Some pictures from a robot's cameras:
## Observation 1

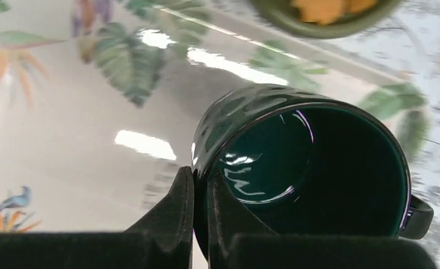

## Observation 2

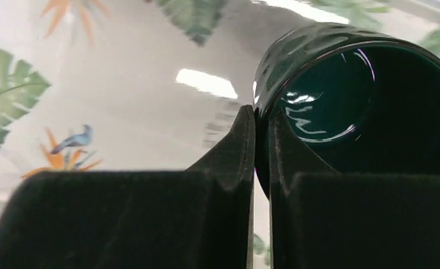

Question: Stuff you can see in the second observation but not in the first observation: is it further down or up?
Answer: Down

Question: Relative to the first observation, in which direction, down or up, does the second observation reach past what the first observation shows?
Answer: Down

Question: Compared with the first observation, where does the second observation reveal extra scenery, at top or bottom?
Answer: Bottom

